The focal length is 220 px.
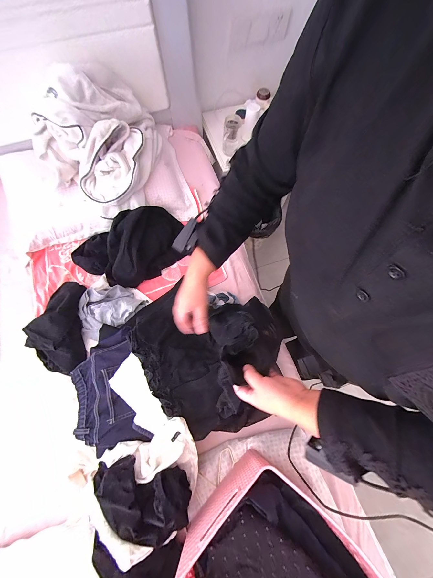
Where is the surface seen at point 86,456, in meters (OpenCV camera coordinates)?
(-0.388, 0.500, 0.647)

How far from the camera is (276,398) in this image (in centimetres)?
34.3

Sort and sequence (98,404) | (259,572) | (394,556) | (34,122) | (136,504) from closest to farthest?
(259,572)
(136,504)
(98,404)
(34,122)
(394,556)

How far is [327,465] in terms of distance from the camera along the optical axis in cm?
29.8

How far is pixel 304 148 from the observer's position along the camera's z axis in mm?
222

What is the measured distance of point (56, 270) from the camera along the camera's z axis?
860 mm

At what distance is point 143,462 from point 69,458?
0.28 m

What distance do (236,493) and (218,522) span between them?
0.186 feet

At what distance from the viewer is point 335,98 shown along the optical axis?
0.18 m

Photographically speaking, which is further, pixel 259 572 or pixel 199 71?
pixel 199 71

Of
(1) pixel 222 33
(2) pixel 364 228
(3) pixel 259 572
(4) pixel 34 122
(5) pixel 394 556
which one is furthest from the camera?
(5) pixel 394 556

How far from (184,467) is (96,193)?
0.92 m

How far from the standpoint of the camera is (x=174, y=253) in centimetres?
84.1

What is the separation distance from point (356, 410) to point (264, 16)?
1.38 m

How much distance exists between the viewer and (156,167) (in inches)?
33.75

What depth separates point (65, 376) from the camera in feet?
2.38

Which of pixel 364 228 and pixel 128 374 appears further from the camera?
pixel 128 374

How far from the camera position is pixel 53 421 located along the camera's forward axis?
0.70 meters

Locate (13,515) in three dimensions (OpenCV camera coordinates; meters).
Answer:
(-0.595, 0.663, 0.635)

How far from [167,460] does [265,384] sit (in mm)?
400

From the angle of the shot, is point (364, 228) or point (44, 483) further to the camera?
point (44, 483)

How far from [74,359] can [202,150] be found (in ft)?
3.31

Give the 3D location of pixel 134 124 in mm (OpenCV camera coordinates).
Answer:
(-304, -609, 804)
